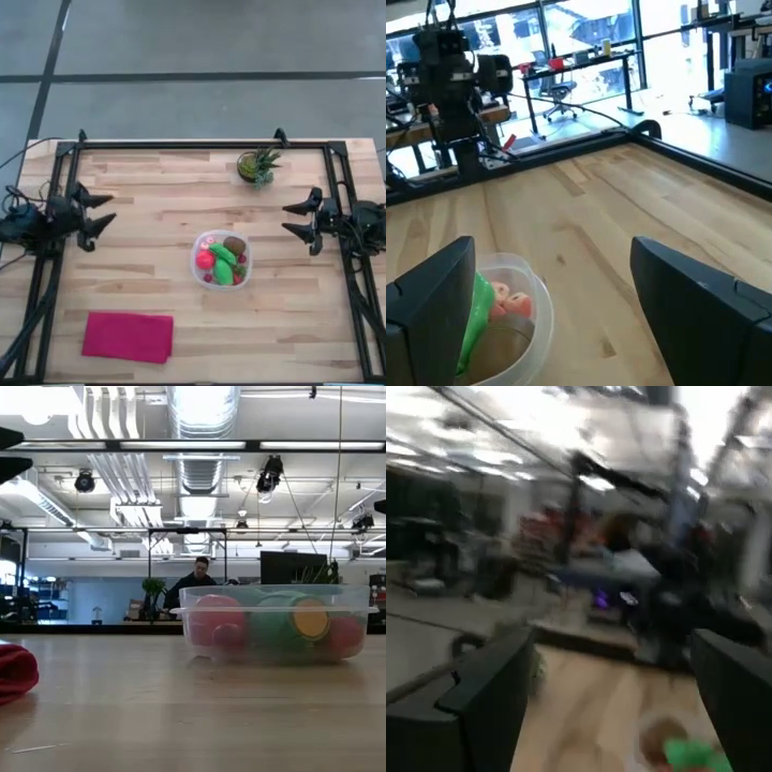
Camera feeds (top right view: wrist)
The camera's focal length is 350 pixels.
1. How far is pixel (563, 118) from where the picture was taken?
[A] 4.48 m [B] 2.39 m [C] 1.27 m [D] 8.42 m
A
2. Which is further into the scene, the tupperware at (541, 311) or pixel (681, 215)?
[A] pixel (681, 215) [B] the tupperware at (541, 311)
A
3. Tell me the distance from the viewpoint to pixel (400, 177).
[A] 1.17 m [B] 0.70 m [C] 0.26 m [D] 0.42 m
B
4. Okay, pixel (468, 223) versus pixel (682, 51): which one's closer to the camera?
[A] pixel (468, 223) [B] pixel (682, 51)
A
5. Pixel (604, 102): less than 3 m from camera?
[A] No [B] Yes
A
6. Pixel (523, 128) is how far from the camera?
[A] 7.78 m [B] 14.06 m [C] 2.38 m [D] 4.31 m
D
